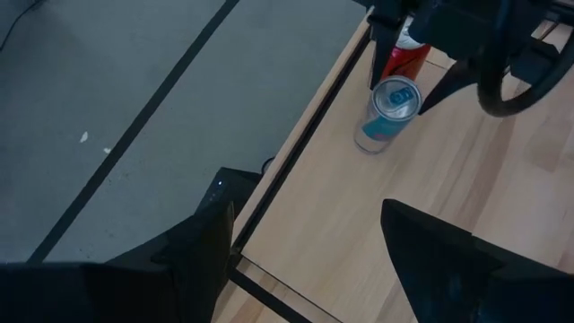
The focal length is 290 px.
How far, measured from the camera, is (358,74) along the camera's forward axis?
468mm

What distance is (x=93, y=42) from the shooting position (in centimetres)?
173.9

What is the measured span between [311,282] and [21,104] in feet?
6.866

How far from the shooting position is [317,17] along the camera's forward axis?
160.2cm

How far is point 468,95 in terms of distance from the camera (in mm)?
435

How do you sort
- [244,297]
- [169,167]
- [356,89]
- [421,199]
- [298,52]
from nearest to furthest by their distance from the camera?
[421,199]
[244,297]
[356,89]
[169,167]
[298,52]

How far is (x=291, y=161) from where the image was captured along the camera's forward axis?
1.486 feet

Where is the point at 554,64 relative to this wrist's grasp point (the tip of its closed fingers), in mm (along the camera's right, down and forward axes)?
(185, -93, 102)

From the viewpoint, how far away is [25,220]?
144.8 centimetres

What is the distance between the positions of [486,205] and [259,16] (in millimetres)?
1589

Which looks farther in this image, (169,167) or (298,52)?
(298,52)

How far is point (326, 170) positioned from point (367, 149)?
6.7 centimetres

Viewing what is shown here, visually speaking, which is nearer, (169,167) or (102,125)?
(169,167)

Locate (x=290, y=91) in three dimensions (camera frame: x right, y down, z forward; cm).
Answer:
(0.6, -37.4, 148.1)

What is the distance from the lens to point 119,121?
1.551 meters

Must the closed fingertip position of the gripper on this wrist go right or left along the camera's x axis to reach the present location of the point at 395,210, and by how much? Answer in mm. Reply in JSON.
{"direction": "right", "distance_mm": 26}

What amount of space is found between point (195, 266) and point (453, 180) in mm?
468

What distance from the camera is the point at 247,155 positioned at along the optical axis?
4.612ft

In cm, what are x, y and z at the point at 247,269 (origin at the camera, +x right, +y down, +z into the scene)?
(-6.2, 16.0, 44.0)

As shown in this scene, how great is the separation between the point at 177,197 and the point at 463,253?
1442mm

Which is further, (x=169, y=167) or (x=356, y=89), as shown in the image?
(x=169, y=167)

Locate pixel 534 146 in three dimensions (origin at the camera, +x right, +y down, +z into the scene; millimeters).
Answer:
(381, -28, 444)

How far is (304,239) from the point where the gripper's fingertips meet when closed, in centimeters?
30.4

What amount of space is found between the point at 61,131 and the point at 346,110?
1.755 m

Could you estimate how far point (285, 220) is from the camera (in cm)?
41.2

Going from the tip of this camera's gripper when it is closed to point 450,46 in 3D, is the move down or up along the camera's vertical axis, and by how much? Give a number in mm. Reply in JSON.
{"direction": "up", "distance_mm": 104}

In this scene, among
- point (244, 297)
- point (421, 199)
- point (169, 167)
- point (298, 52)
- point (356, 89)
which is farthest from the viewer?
point (298, 52)
